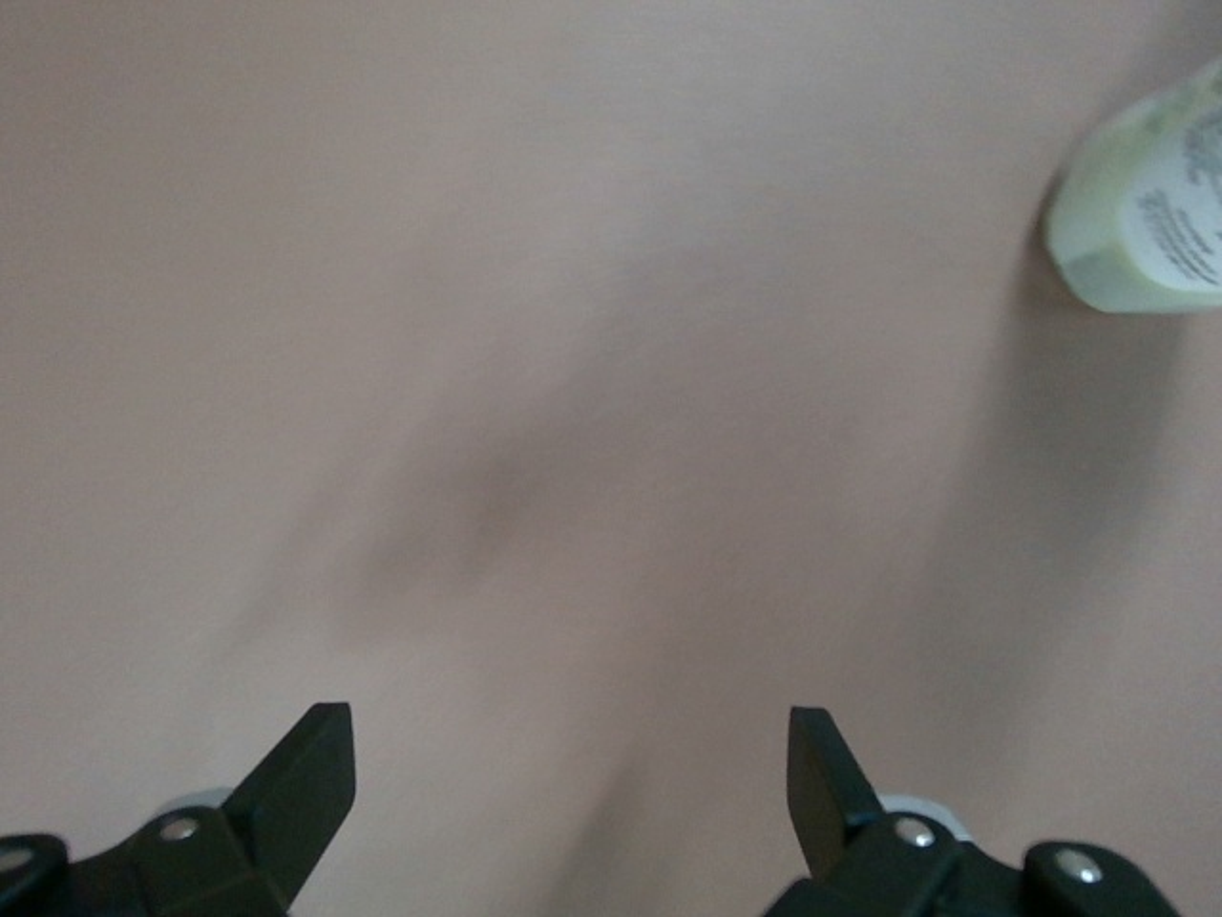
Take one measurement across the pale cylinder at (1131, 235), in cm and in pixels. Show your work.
Physical size: about 6.9 cm
Edges: (1131, 106), (1131, 312)
Size in pixels = 312 - 106 = 206 px
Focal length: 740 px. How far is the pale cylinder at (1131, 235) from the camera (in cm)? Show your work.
Distance from the camera = focal length * physical size / size in pixels = 740 * 6.9 / 206 = 24.8 cm
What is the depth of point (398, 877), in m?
0.223
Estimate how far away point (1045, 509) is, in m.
0.271
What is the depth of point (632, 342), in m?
0.246
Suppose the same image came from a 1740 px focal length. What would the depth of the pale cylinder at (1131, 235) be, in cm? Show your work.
Distance from the camera = focal length * physical size / size in pixels = 1740 * 6.9 / 206 = 58.3 cm
